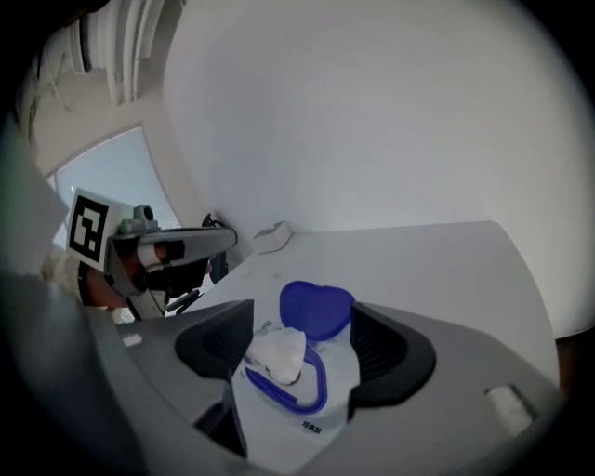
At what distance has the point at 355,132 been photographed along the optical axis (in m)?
0.262

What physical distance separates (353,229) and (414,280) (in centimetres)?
24.0

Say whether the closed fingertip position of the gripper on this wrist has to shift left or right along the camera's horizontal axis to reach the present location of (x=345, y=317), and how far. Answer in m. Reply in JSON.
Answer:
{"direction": "right", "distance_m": 0.056}

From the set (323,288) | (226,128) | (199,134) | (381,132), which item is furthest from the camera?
(199,134)

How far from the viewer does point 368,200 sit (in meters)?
0.335

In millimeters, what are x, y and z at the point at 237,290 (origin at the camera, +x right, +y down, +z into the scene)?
(-195, 175, 400)

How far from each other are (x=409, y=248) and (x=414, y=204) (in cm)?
10.6

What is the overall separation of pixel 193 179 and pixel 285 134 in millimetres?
1127

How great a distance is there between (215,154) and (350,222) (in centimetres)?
75.1

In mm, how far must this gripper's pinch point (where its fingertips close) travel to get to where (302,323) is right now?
70

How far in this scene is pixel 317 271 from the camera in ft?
1.084

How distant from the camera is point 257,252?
1.979ft

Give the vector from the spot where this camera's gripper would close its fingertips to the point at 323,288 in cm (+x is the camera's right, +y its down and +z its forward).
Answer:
(3.8, 1.6, 6.5)

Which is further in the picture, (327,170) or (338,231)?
(338,231)

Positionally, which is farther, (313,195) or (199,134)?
(199,134)

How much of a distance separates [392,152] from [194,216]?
1532mm

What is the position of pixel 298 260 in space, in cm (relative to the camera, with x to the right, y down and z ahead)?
(-0.3, 7.7, 40.4)

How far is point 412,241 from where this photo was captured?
0.260 metres

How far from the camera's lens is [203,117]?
0.520 metres

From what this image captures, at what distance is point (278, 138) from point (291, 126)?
6.2 cm

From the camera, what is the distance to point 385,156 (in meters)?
0.256

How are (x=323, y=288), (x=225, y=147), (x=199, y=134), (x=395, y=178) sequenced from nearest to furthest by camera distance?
(x=323, y=288), (x=395, y=178), (x=225, y=147), (x=199, y=134)

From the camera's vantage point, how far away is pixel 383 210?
325mm

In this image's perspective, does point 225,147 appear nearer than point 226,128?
No

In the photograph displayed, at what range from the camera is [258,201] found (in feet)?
1.996

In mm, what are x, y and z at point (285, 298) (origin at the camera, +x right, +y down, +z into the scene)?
(-19, 89, 183)

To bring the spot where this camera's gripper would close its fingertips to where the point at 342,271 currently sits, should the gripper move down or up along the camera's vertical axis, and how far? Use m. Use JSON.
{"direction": "down", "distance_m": 0.028}
